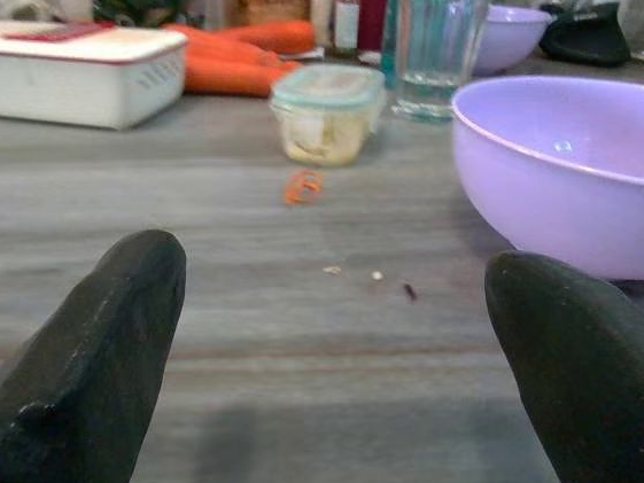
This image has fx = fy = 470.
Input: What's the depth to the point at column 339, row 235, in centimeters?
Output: From the viewpoint of this photo, the point at column 339, row 235 is 22.6 centimetres away.
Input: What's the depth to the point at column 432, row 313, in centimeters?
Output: From the viewpoint of this photo, the point at column 432, row 313 is 18.0 centimetres away.
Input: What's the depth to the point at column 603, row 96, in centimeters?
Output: From the viewpoint of this photo, the point at column 603, row 96 is 25.1 centimetres away.
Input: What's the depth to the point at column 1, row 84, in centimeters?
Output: From the viewpoint of this photo, the point at column 1, row 84 is 33.1 centimetres away.
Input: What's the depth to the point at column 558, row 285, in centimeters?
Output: From the viewpoint of this photo, the point at column 558, row 285 is 8.0 centimetres away.
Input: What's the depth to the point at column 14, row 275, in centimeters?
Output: From the viewpoint of this photo, the point at column 14, row 275 is 19.1 centimetres away.
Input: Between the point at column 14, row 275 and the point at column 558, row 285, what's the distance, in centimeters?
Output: Between the point at column 14, row 275 and the point at column 558, row 285, the distance is 20.3 centimetres.
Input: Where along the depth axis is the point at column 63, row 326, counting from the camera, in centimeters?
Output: The camera is separated from the point at column 63, row 326 by 6.4 centimetres.
